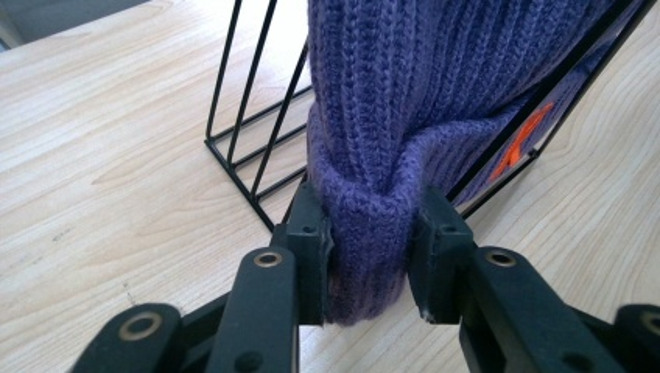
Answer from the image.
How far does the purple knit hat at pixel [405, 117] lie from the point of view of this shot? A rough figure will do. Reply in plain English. Close to 8 centimetres.
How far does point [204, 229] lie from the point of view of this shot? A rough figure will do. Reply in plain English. Close to 22 centimetres.
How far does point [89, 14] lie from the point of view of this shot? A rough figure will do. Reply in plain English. Close to 125 centimetres.
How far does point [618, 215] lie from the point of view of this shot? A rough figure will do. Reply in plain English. Close to 23 centimetres.
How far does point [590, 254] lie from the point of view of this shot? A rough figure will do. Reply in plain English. Close to 21 centimetres.
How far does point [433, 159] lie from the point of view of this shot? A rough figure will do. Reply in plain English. Close to 9 centimetres.
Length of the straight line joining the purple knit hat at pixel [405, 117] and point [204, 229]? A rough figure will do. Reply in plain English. I'd say 17 centimetres.
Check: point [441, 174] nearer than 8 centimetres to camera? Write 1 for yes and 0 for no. 0
